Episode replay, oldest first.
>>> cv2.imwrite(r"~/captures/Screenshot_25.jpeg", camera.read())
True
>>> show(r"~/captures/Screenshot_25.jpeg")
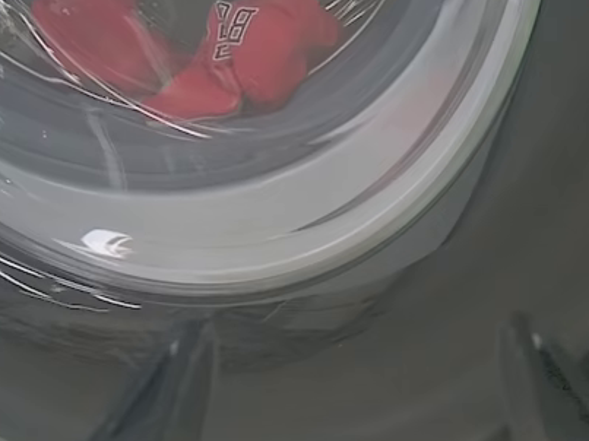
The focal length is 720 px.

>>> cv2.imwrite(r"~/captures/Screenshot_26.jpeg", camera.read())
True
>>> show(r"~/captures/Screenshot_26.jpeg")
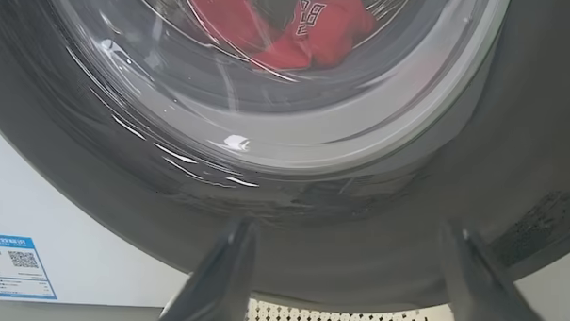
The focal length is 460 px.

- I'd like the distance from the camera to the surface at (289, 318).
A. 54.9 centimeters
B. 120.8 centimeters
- A. 54.9 centimeters
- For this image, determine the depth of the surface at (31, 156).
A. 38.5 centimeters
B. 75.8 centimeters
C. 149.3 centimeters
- A. 38.5 centimeters
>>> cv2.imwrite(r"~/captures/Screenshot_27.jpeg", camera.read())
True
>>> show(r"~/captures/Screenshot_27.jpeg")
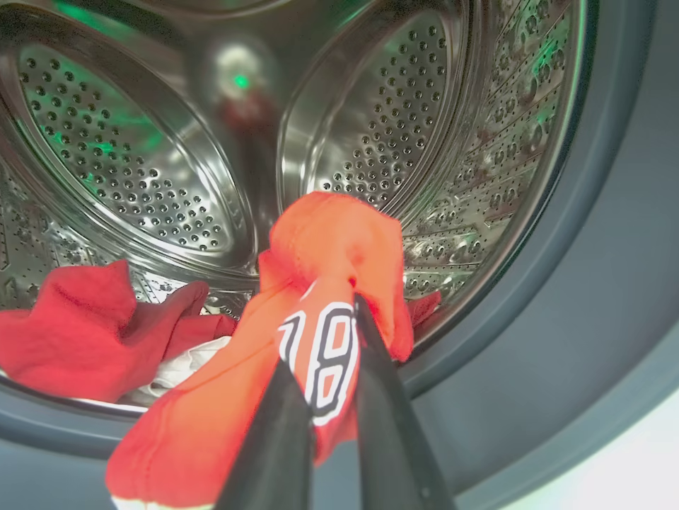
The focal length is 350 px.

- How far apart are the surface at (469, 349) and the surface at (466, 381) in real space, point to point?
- 1.3 centimeters.
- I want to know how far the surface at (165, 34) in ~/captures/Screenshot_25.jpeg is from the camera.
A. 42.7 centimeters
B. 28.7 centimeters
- A. 42.7 centimeters
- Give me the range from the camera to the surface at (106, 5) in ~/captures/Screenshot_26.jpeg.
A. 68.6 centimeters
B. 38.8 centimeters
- B. 38.8 centimeters
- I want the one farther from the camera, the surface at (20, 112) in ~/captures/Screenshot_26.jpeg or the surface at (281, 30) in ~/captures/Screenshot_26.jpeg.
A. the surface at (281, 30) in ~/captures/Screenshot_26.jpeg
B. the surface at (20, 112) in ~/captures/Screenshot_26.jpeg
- A. the surface at (281, 30) in ~/captures/Screenshot_26.jpeg
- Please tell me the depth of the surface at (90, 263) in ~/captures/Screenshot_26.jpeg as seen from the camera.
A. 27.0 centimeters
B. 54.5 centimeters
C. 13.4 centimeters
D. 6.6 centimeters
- B. 54.5 centimeters
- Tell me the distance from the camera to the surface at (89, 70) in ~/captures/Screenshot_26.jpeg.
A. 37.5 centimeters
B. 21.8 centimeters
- A. 37.5 centimeters
